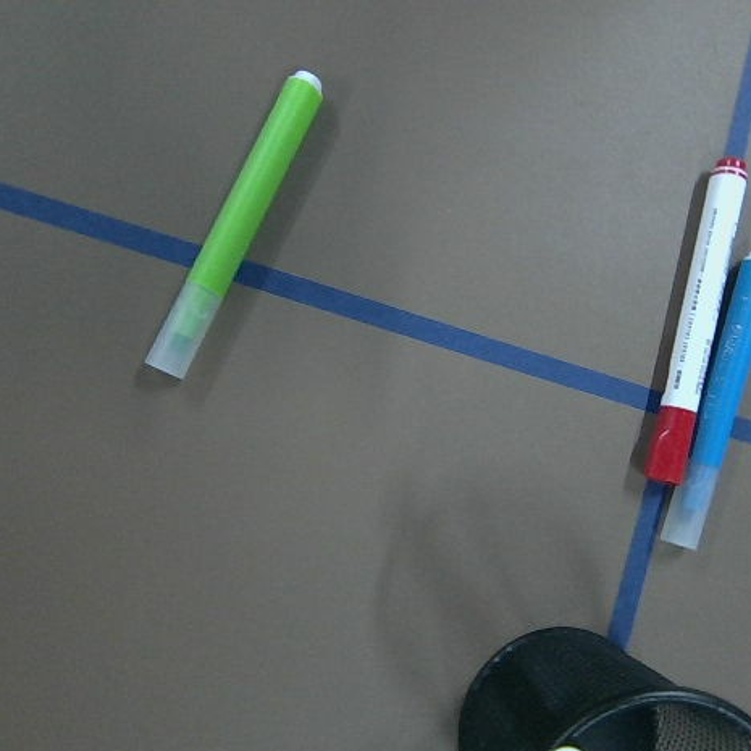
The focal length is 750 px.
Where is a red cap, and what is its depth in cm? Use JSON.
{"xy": [675, 423], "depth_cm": 30.8}
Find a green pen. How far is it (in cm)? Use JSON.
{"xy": [288, 121], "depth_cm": 29.6}
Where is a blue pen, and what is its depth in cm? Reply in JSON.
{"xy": [748, 307], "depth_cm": 31.9}
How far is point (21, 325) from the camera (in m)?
0.286
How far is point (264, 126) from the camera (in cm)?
29.8
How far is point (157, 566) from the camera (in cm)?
28.5
